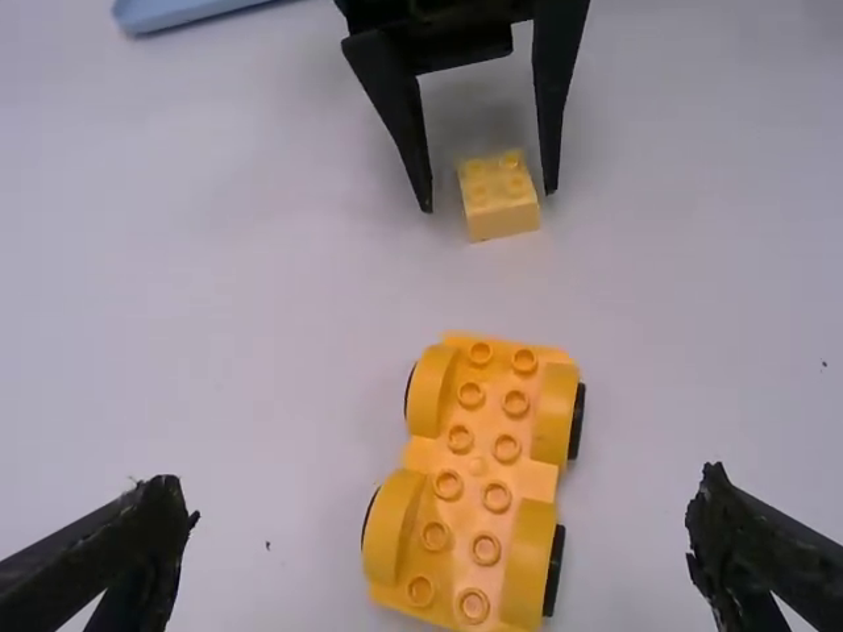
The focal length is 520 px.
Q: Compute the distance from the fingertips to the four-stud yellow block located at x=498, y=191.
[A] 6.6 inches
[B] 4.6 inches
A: [A] 6.6 inches
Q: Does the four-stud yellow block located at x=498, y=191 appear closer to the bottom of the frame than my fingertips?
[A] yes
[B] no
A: [B] no
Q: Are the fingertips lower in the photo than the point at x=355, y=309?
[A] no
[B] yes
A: [B] yes
